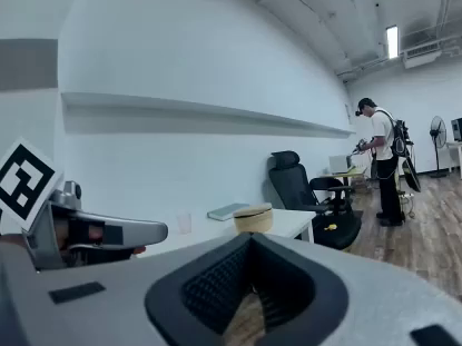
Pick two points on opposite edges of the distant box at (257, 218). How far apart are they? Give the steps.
Physical span ≈ 17.9 cm
Edge pixels: (234, 218), (272, 218)
Apparent span = 272 - 234 = 38 px
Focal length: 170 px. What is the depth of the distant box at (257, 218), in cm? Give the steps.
Depth = focal length · physical span / apparent span = 170 · 17.9 / 38 = 80.1 cm
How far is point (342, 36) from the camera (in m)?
2.912
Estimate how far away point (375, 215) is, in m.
2.143
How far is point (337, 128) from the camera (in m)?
3.109
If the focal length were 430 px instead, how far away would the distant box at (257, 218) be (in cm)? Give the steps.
Depth = focal length · physical span / apparent span = 430 · 17.9 / 38 = 202.6 cm
